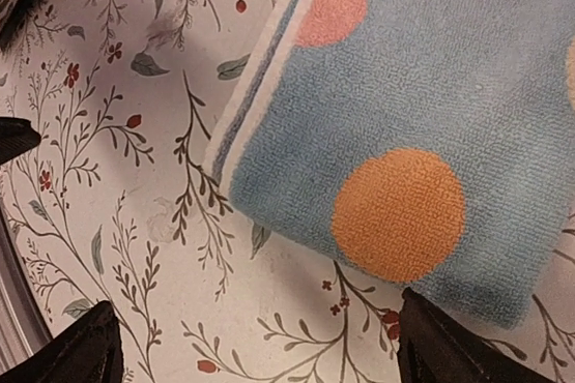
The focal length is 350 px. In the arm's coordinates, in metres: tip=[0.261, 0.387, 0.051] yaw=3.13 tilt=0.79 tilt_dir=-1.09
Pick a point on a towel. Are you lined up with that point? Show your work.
Towel: at (400, 131)
Going straight down, the gripper lands at: (306, 293)
Gap right in the image ≈ 0.041 m
Gap up in the image ≈ 0.057 m
Image right, in the arm's axes = (cos(yaw), sin(yaw)) = (cos(3.13), sin(3.13)) = (-1.000, 0.012)
Image up, in the arm's axes = (-sin(yaw), cos(yaw)) = (-0.012, -1.000)
Move = gap right × image right + gap up × image up = 0.041 × (-1.000, 0.012) + 0.057 × (-0.012, -1.000) = (-0.042, -0.057) m
Goal = tip + move = (0.261, 0.387) + (-0.042, -0.057) = (0.219, 0.330) m
Length of the move = √((-0.042)² + (-0.057)²) = 0.071 m
Lined up (within 0.02 m)? 0.071 ≥ 0.02, so no
